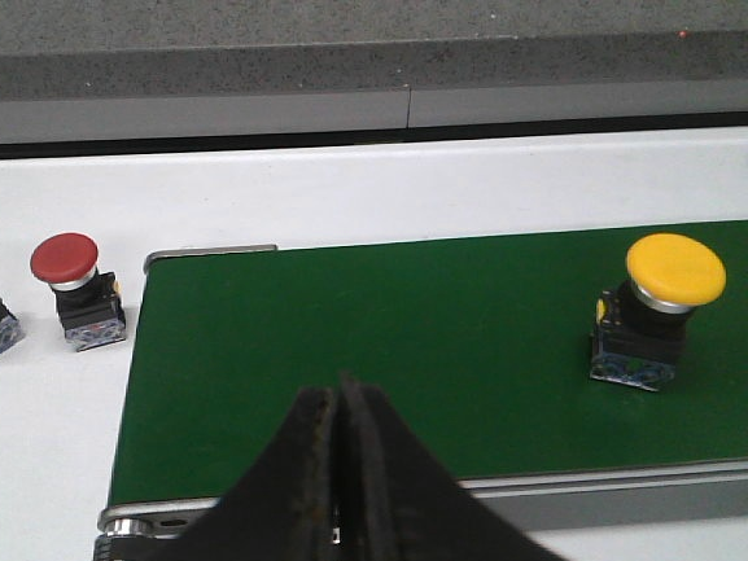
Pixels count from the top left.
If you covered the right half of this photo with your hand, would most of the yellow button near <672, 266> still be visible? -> no
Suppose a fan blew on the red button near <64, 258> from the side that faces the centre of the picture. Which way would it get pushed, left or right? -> left
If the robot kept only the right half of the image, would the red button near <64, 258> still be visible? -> no
